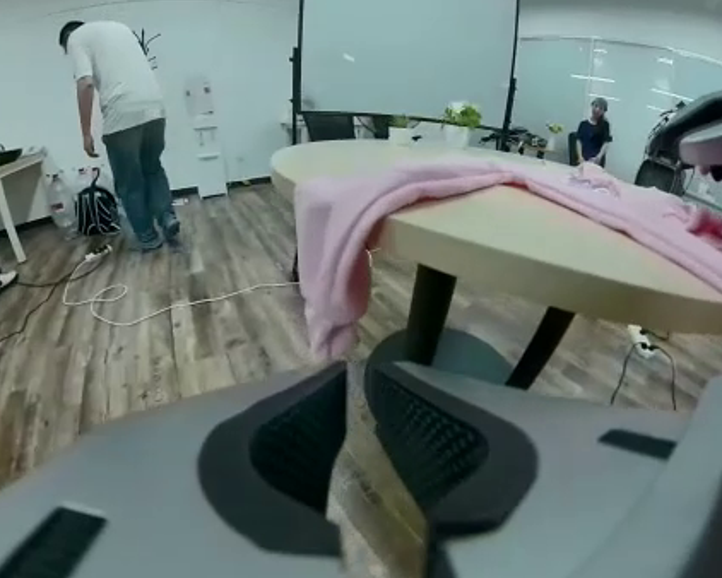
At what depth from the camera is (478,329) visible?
44.25 inches

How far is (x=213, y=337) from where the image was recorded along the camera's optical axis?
0.984 metres

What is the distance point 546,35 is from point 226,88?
422.1 cm

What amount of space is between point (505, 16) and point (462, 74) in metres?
0.461

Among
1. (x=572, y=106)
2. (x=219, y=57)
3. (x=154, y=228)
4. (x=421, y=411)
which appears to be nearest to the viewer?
(x=421, y=411)

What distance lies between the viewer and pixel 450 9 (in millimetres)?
774

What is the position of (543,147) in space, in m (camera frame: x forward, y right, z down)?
(2.169, 2.005, -1.435)

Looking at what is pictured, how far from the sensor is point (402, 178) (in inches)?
6.86

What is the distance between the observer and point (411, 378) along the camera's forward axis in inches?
3.82

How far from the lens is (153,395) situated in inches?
29.08

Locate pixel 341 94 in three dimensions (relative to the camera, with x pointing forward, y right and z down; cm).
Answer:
(100.9, -9.4, -92.5)

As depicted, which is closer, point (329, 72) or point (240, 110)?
point (329, 72)

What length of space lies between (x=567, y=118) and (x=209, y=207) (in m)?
4.426

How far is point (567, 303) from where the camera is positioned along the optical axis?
0.415 feet

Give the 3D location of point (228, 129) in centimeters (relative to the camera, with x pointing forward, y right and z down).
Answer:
(220.4, -143.6, -165.5)

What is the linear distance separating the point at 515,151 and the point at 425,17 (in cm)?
203.2

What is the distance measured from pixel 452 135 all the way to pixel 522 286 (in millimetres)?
707

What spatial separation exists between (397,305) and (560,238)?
1098 millimetres

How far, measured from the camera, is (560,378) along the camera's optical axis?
2.928 feet

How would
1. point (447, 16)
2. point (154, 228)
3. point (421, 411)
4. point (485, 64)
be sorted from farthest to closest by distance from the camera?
point (154, 228), point (485, 64), point (447, 16), point (421, 411)

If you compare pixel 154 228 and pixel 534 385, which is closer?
pixel 534 385

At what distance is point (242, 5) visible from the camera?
1.497m

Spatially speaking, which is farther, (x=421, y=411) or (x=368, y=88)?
(x=368, y=88)
